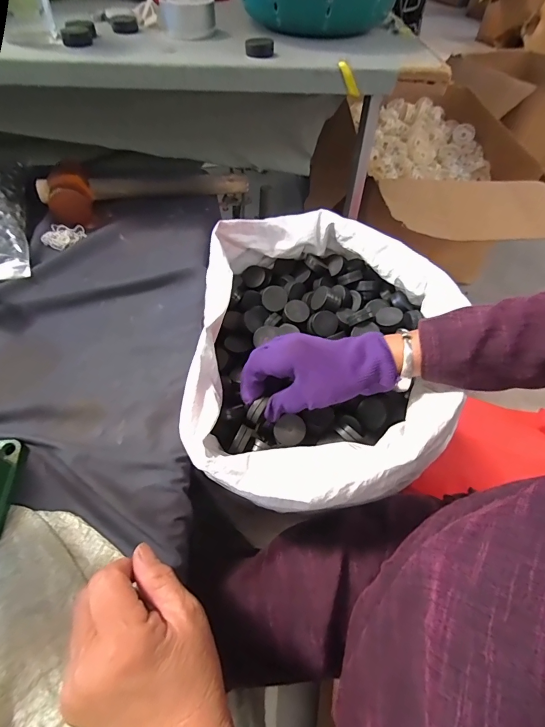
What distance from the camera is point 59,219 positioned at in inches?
20.30

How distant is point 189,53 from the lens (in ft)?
1.430

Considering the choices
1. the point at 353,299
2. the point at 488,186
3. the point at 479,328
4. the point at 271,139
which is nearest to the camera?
the point at 479,328

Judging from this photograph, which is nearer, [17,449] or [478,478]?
[17,449]

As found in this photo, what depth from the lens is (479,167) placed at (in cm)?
112.2

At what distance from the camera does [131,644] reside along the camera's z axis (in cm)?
20.0

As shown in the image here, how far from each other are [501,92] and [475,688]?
1.833 m

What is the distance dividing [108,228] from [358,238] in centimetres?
34.6

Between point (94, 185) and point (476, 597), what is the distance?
62.3 centimetres

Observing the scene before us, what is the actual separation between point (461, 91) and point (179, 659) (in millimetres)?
1683

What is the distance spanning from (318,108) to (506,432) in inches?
25.97

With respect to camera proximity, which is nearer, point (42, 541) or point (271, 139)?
point (42, 541)

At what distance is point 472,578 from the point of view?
206 mm

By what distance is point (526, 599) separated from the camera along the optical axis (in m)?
0.186

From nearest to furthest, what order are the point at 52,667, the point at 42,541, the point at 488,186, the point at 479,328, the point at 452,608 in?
the point at 452,608 → the point at 52,667 → the point at 42,541 → the point at 479,328 → the point at 488,186

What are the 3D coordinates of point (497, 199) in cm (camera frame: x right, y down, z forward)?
(52.7, -38.5, 86.4)

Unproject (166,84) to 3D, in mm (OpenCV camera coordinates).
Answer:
(-123, -322, 426)

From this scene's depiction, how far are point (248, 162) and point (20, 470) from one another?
0.589 m

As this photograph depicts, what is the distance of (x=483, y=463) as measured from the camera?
0.677 metres

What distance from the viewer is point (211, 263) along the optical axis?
0.441 metres

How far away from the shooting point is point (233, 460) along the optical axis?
0.314 meters

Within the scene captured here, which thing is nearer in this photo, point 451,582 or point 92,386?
point 451,582

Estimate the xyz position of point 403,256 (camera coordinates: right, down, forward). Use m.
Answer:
(0.162, -0.132, 0.456)
